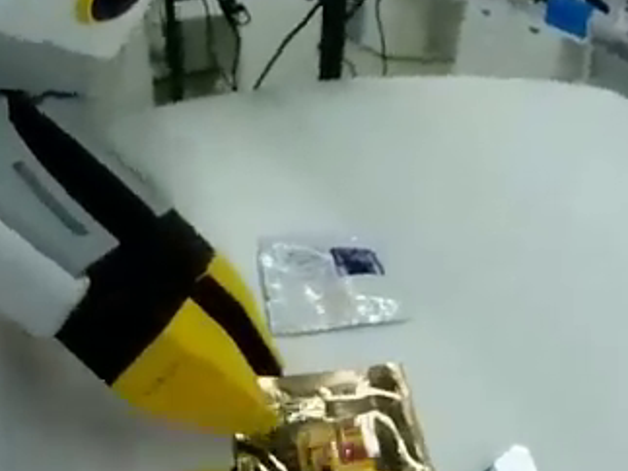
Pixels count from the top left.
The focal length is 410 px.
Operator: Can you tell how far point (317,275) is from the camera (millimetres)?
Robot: 188 mm
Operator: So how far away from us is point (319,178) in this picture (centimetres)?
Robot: 25.7 cm
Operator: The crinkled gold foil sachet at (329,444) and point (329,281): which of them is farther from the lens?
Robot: Point (329,281)
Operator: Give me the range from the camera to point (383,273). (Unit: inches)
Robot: 7.5 in
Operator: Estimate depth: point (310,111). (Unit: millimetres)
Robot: 347 mm
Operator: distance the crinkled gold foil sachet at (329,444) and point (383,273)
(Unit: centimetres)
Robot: 9.0 cm
